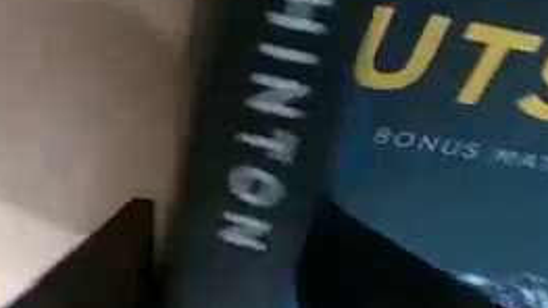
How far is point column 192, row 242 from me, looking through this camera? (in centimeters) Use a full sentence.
The depth of point column 192, row 242 is 9.2 centimeters.

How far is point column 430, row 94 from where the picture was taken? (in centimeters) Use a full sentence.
Measured from the camera, point column 430, row 94 is 10.9 centimeters away.

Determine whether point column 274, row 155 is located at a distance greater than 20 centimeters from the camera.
nope

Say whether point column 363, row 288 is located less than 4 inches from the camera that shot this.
yep

